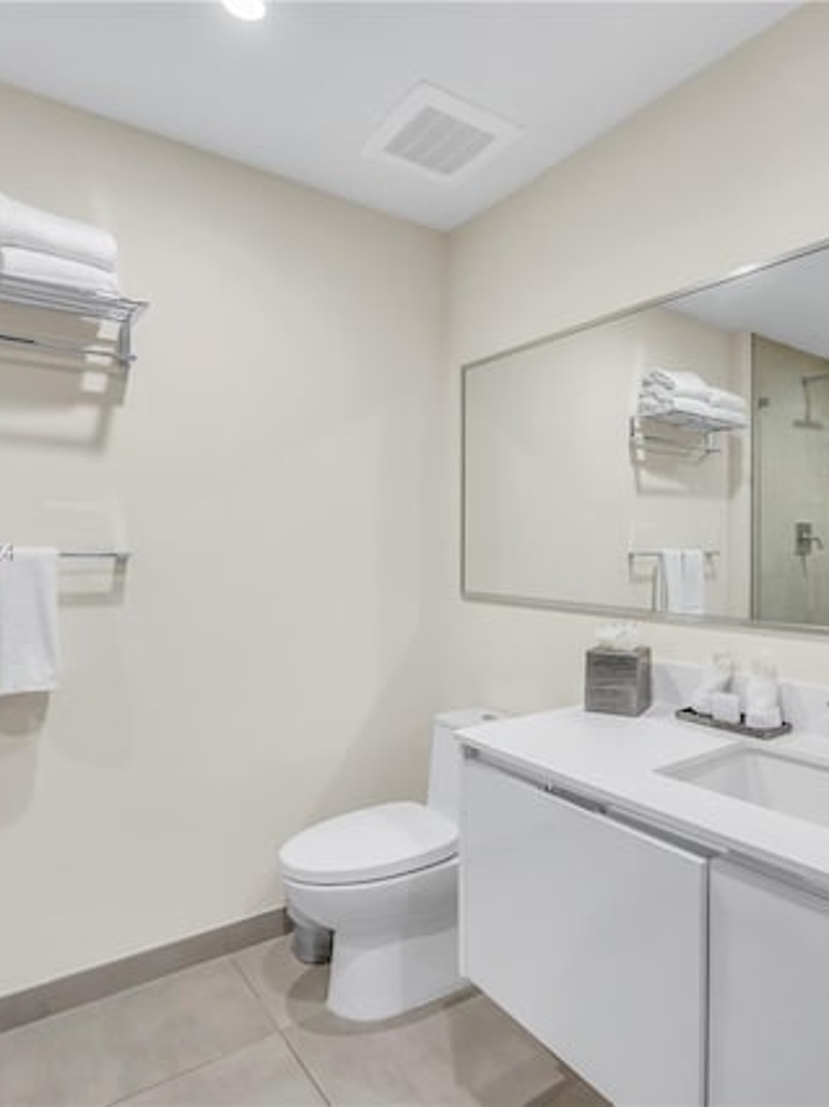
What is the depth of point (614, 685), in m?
1.744
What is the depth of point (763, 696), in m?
1.533
